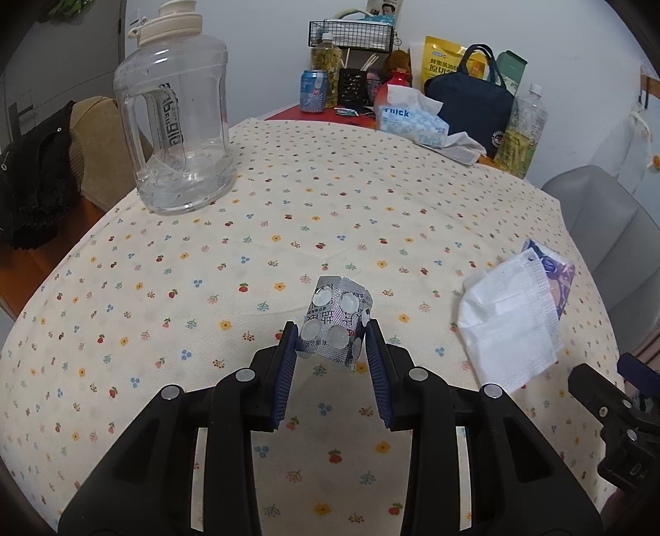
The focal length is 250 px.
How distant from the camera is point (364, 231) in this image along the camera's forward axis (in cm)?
22.8

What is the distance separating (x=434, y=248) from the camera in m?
0.22

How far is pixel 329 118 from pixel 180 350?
0.56 m

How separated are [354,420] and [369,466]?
1.11 inches

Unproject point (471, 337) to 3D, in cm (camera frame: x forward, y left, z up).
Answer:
(14.5, -9.4, -4.9)

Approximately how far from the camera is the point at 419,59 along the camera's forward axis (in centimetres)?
58.4

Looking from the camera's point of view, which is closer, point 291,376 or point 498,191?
point 291,376

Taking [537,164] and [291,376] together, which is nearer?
[291,376]

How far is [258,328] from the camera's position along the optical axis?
0.15 meters

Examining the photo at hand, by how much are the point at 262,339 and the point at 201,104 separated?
0.692 feet

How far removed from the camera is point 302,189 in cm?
27.1

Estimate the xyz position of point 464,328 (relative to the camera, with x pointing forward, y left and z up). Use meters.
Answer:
(0.150, -0.091, -0.043)

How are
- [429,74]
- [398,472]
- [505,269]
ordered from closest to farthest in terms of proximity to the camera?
1. [398,472]
2. [505,269]
3. [429,74]

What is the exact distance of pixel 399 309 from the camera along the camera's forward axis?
17.1cm

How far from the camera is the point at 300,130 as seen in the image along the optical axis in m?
0.42

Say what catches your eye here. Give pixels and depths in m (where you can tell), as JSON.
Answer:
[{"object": "silver pill blister pack", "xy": [336, 320], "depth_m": 0.113}, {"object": "flowered tablecloth", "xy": [288, 215], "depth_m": 0.235}, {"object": "big clear water jug", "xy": [181, 116]}]

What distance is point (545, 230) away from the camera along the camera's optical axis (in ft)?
0.94

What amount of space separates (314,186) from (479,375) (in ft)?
0.80
